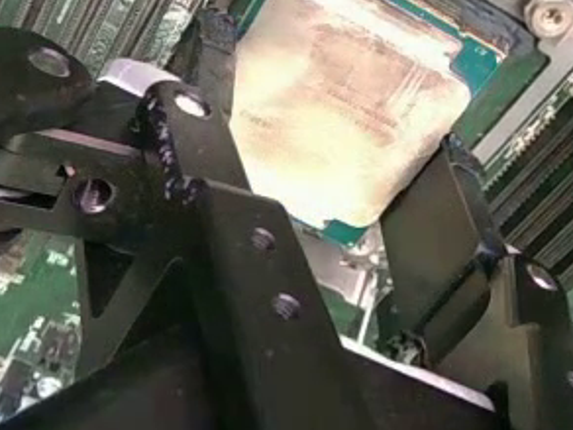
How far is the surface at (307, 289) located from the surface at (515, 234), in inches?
Close to 5.0 inches.

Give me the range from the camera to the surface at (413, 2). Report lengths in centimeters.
The camera is 14.6 centimeters from the surface at (413, 2).

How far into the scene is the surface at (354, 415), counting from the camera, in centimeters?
7.1 centimeters or so.

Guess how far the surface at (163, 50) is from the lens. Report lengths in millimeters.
164 millimeters or so.

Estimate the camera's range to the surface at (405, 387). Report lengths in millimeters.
That's 90 millimeters.

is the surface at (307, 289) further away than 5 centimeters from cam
yes

